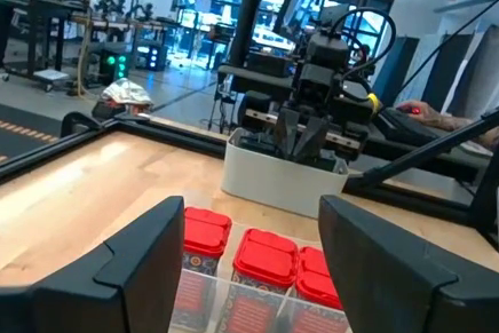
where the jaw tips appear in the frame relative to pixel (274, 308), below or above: above
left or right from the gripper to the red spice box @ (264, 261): right
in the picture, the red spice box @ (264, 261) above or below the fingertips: below
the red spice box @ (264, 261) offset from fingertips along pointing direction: 14cm
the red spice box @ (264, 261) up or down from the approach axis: down
